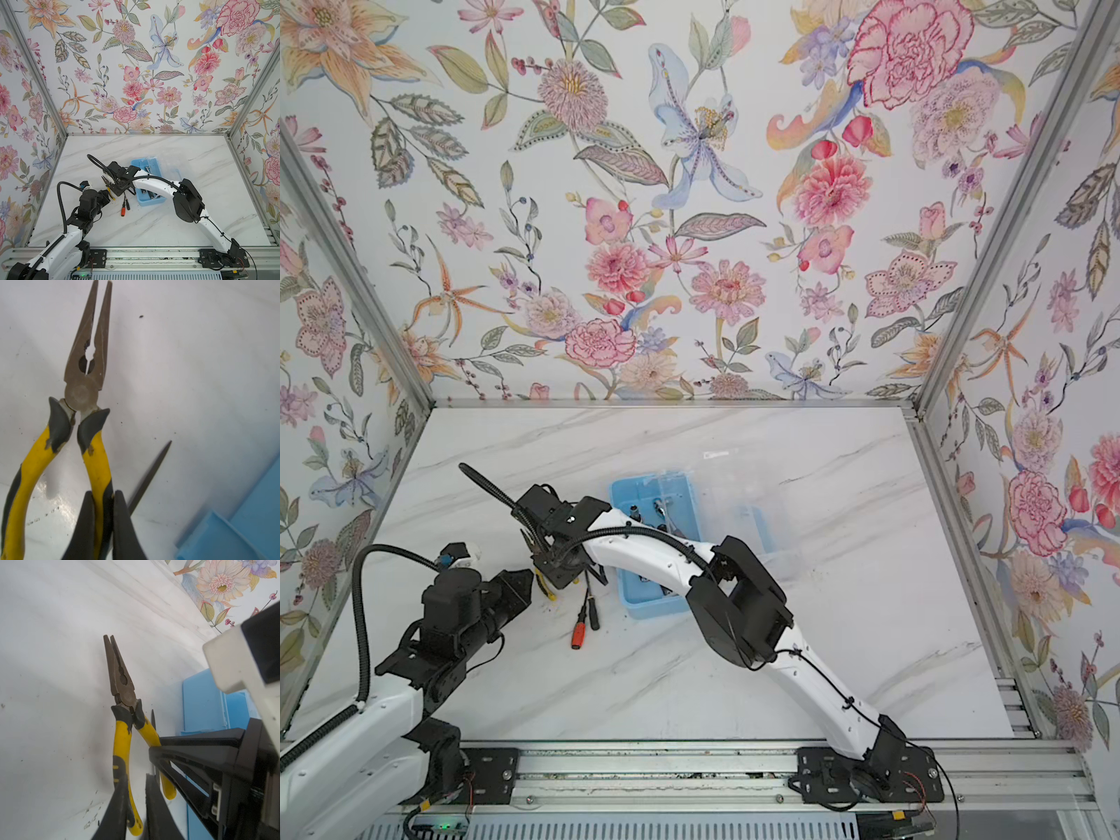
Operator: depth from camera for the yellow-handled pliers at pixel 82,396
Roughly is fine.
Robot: ~3 inches
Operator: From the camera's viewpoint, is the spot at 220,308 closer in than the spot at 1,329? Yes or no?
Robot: No
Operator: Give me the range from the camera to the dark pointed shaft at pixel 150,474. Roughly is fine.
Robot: ~5 inches
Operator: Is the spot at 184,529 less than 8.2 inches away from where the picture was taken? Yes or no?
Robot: Yes
